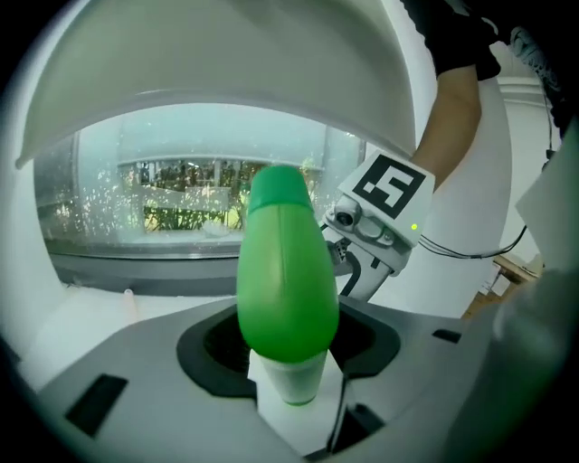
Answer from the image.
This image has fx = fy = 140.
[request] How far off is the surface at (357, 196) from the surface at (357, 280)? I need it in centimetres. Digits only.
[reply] 8.0
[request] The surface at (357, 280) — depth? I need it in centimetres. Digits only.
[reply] 11.9
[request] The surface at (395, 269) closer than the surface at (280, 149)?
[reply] yes
